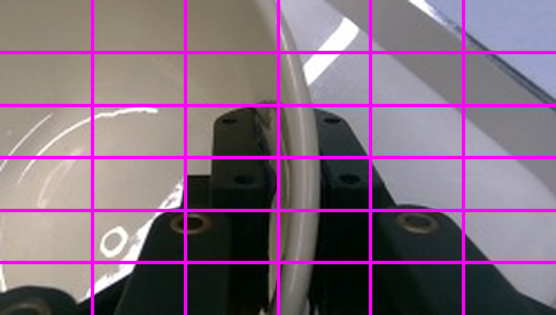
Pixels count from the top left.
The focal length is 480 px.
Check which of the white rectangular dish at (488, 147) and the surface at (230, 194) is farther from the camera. The white rectangular dish at (488, 147)
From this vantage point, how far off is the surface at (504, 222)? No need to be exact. 5 inches
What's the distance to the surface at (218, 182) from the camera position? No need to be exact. 3 inches
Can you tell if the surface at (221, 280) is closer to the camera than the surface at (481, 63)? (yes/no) Yes
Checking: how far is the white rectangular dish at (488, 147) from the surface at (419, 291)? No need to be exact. 3 inches
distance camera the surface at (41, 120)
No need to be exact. 6 inches
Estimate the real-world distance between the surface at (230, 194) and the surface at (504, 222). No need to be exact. 3 inches
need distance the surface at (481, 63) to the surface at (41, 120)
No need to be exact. 5 inches
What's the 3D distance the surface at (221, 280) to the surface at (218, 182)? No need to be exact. 1 inch
